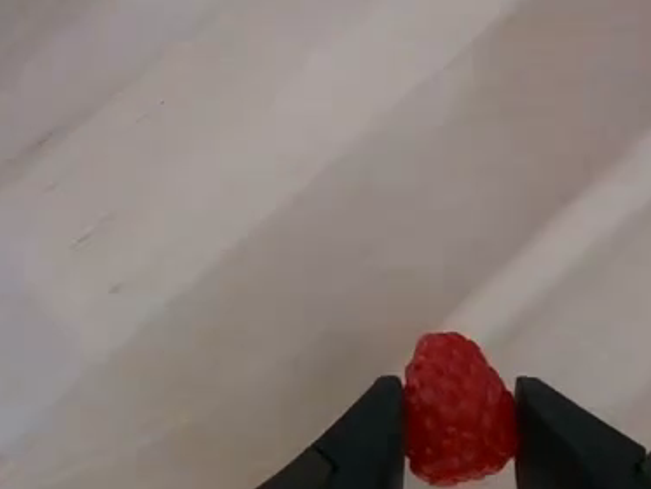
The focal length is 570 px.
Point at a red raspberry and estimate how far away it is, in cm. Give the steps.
Location: (459, 404)
Edges: (456, 333), (463, 480)
Size in the image = √((463 - 456)² + (480 - 333)²) = 147 px
True size ≈ 2.7 cm
Depth = focal length · true size / size in the image = 570 · 2.7 / 147 = 10.5 cm
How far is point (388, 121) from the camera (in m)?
0.129
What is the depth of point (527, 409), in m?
0.090
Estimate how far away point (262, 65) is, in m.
0.127
